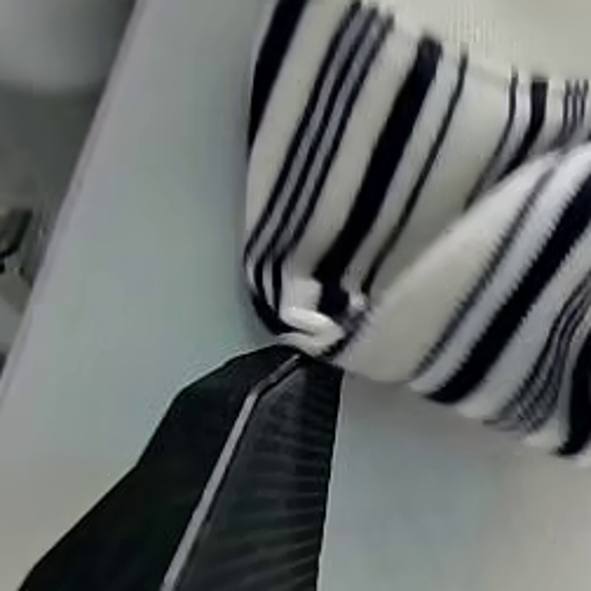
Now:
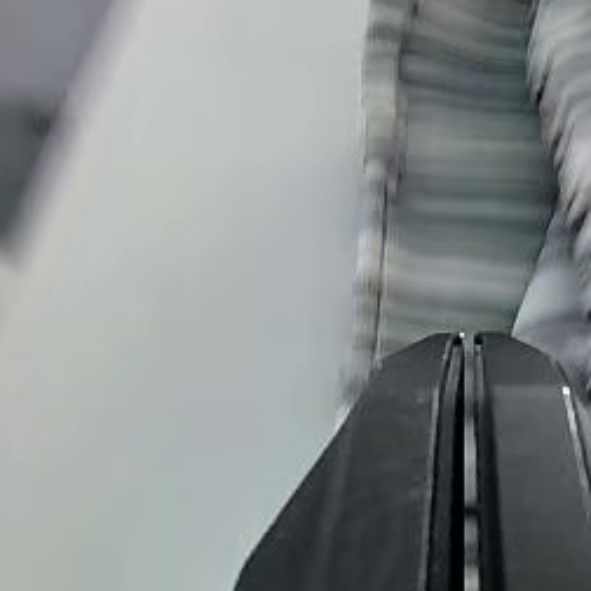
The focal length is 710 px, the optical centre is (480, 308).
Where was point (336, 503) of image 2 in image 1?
on the gripper
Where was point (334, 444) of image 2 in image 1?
on the gripper
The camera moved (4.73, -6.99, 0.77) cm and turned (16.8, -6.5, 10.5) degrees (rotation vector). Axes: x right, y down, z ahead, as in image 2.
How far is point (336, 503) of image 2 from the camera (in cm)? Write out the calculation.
In image 1: it moves with the camera, so can't triangulate
Estimated depth ≈ 6.3 cm
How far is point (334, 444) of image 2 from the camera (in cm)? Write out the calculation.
In image 1: it moves with the camera, so can't triangulate
Estimated depth ≈ 6.8 cm
